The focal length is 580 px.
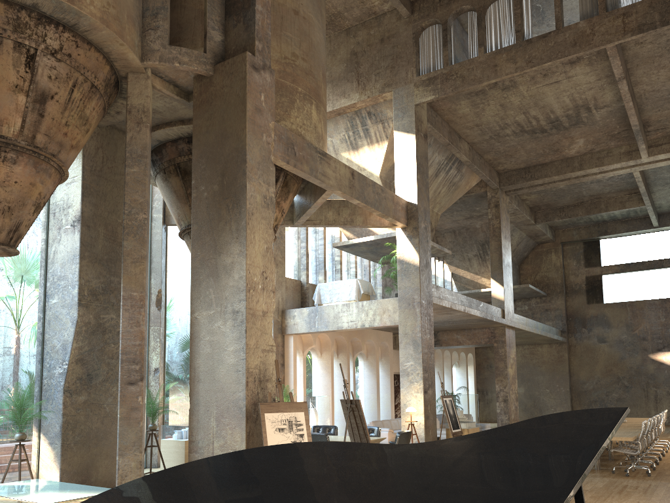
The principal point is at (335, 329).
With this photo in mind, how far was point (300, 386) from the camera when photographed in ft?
57.4

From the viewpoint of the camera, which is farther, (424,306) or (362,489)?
(424,306)

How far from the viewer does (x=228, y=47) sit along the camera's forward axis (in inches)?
340

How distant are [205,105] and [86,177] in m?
2.76

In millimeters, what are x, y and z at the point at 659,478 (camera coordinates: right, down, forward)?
(5968, 2737, 10564)

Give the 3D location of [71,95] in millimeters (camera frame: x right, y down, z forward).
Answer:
(-3549, -3151, 7748)

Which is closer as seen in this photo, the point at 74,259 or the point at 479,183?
the point at 74,259

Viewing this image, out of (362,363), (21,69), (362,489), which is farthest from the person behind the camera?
(362,363)

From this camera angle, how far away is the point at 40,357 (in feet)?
112

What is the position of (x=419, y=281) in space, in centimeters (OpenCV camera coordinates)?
(205, -115, 1394)

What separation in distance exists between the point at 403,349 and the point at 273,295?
6.40 meters

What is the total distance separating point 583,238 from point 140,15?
79.7 feet

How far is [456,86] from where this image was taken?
13.8 m

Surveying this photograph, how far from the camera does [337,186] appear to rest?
11.6 m

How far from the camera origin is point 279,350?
1649 cm

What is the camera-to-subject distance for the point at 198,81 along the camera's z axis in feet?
28.4

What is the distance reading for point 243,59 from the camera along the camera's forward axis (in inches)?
322

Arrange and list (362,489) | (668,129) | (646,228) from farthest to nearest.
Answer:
(646,228) > (668,129) > (362,489)

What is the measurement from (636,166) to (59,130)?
58.0 feet

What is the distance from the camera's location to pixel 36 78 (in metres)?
7.30

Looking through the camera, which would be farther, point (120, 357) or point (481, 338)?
point (481, 338)

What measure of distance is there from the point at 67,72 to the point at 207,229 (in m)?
2.66

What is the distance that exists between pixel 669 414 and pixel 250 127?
2431 cm
